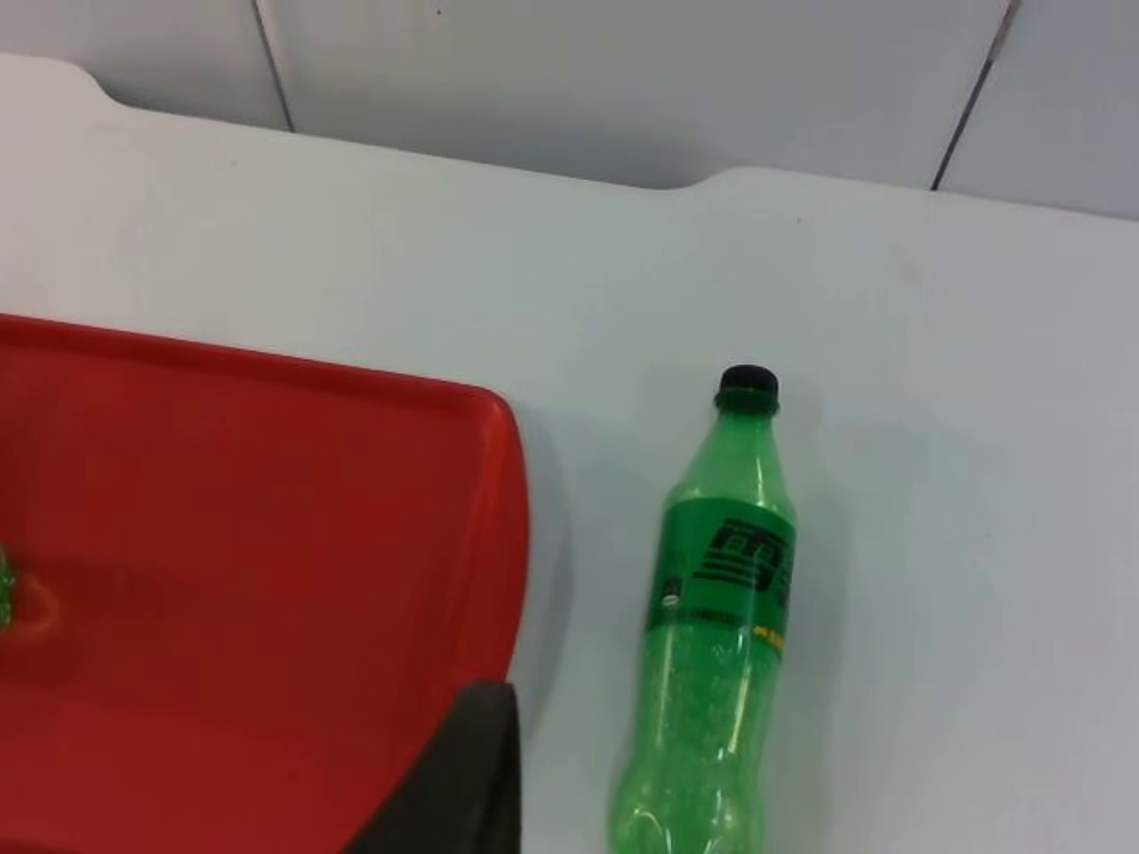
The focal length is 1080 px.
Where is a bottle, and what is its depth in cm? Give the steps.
Position in the image: (686, 799)
Endpoints: (648, 605), (786, 620)
Apparent span = sqrt((786 - 648)^2 + (620 - 605)^2) = 139 px
Physical span ≈ 5.9 cm
Depth = focal length * physical span / apparent span = 1080 * 5.9 / 139 = 45.8 cm
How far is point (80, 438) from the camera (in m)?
0.553
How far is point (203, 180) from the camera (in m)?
0.638
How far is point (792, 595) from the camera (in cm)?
51.7
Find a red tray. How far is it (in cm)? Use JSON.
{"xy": [267, 550], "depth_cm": 52.5}
